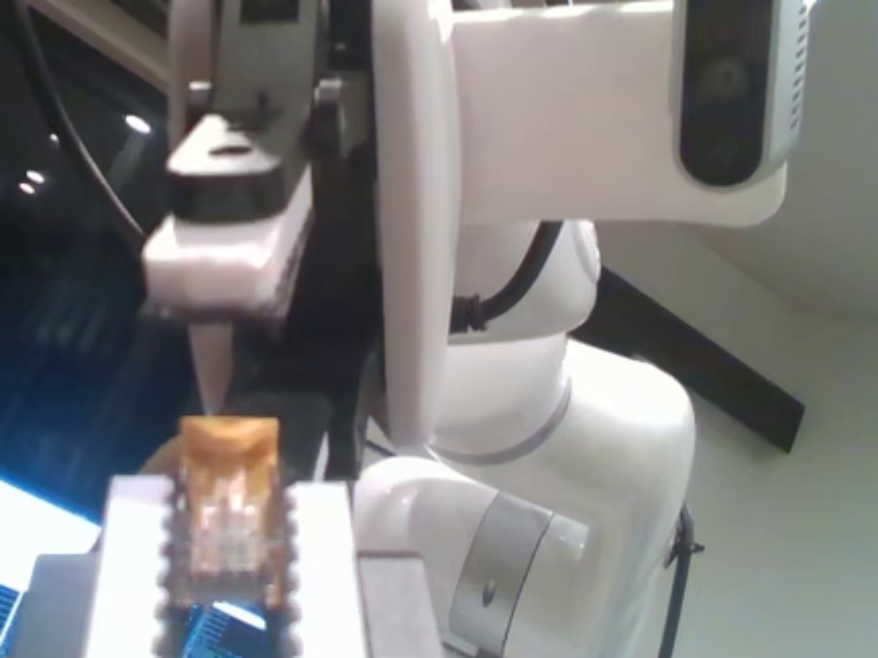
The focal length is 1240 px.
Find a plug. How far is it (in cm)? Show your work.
Position in the image: (227, 504)
Edges: (228, 416), (228, 599)
Apparent span = 599 - 416 = 183 px
Actual span ~ 1.9 cm
Distance = focal length * actual span / apparent span = 1240 * 1.9 / 183 = 12.9 cm
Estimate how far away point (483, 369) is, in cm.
45.3
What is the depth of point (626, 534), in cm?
48.1
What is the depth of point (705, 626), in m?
3.133
